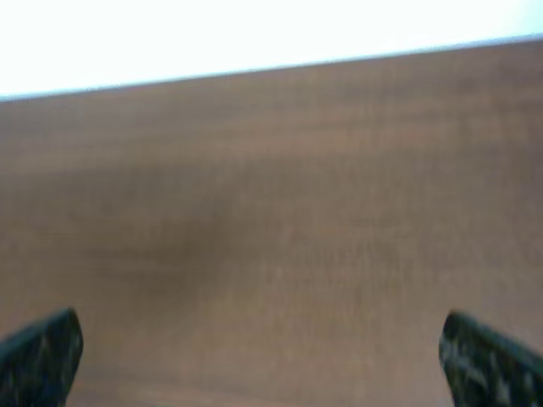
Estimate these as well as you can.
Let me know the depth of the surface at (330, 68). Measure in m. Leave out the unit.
0.483
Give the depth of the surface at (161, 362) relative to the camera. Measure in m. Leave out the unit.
0.326
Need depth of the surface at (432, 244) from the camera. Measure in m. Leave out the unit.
0.338
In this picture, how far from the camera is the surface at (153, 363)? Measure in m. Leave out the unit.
0.327
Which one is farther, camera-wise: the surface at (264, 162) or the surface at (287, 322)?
surface at (264, 162)
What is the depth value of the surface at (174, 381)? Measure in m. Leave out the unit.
0.315
